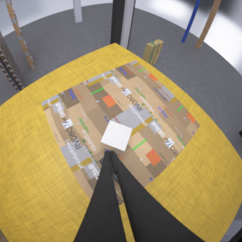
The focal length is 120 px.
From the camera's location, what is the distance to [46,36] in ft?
5.277

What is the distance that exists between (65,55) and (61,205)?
5.893ft

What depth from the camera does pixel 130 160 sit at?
0.266m

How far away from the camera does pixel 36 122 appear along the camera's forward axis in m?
0.262

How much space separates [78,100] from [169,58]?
1951 millimetres

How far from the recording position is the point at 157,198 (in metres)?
0.236

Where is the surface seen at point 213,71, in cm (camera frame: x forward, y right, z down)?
(184.4, 199.8, -90.6)

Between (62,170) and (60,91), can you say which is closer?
(62,170)

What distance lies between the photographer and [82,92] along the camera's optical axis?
0.321 meters

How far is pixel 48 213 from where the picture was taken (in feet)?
0.589

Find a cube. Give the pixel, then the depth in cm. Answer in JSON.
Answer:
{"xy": [116, 137], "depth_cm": 23.2}

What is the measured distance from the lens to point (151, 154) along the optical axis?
27.8 cm

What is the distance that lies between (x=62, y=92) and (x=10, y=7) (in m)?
1.279

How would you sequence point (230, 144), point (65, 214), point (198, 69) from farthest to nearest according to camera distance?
point (198, 69) → point (230, 144) → point (65, 214)

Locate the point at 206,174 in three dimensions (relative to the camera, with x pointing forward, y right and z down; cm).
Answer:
(27.1, 25.9, 16.7)

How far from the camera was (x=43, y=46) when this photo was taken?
1.452 meters

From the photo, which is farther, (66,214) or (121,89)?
(121,89)

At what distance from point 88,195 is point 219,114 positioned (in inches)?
75.81
